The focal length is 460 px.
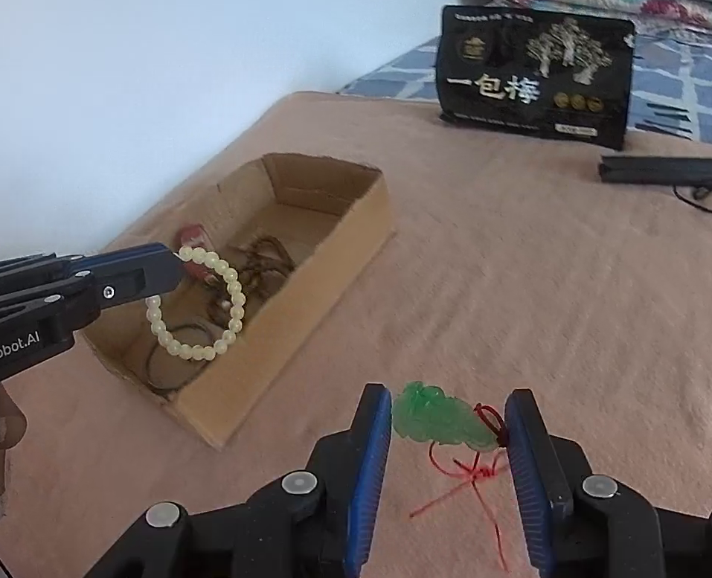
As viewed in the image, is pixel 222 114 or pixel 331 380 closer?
pixel 331 380

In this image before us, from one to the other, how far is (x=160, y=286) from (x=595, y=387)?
25.4 cm

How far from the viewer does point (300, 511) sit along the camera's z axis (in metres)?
0.076

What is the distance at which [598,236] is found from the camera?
0.351 m

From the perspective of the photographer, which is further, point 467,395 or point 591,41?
point 591,41

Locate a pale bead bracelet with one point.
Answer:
(194, 302)

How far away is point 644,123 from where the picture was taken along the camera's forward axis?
1.634 feet

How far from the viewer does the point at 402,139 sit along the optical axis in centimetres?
54.5

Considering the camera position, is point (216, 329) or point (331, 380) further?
point (216, 329)

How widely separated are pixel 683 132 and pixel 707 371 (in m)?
0.403

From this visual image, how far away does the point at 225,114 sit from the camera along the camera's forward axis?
25.41 inches

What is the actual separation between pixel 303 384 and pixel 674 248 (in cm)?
32.1

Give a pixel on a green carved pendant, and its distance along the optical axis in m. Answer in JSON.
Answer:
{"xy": [438, 415], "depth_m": 0.120}

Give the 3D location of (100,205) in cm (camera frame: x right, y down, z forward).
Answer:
(-34.4, -10.5, 53.2)

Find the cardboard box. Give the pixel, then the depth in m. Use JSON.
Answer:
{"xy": [319, 274], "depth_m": 0.332}

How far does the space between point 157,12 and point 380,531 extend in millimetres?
636

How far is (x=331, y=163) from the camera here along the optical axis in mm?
415

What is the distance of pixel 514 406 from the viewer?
4.27 inches

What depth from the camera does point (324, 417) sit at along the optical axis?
0.295 meters

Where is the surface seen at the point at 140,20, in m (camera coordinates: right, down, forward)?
(-0.303, -0.342, 0.481)
